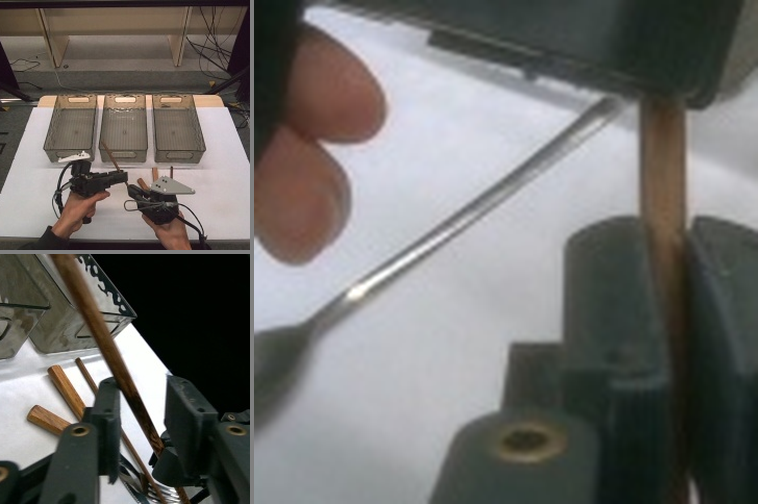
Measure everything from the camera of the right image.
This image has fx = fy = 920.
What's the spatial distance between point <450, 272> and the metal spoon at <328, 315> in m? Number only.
0.040

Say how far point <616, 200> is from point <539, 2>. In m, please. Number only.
0.198

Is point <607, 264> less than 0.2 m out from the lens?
Yes.

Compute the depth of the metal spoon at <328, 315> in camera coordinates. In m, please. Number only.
0.293

